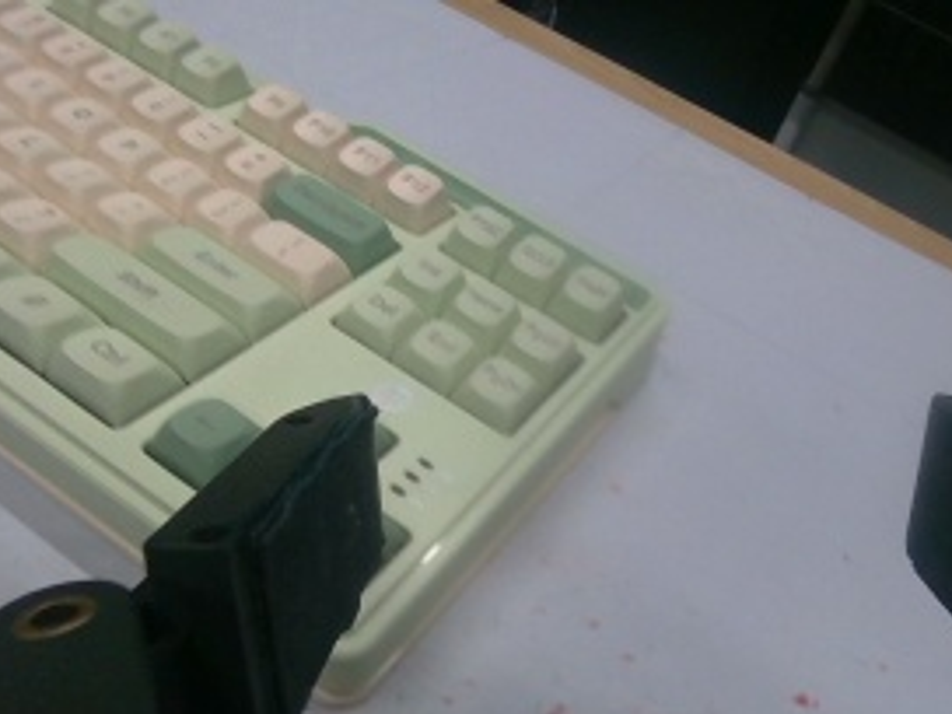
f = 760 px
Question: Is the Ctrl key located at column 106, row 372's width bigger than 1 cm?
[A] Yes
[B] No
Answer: [A] Yes

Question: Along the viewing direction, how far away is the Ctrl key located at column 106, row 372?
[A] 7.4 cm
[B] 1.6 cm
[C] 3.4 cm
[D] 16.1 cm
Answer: [D] 16.1 cm

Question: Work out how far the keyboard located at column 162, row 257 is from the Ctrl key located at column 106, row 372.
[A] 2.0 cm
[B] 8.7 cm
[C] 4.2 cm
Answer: [C] 4.2 cm

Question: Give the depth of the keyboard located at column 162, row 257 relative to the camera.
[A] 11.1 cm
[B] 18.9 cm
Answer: [B] 18.9 cm

